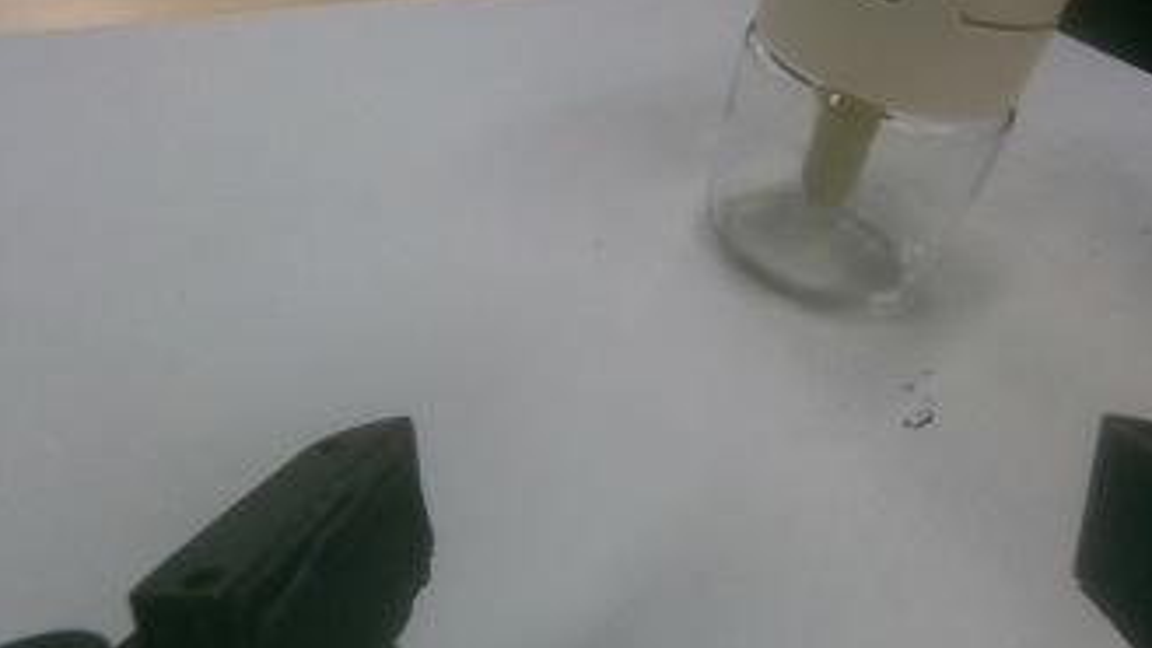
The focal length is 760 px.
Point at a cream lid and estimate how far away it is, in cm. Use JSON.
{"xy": [926, 47], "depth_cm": 18.6}
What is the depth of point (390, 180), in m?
0.253
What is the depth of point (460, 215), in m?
0.247
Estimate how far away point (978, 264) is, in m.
0.292
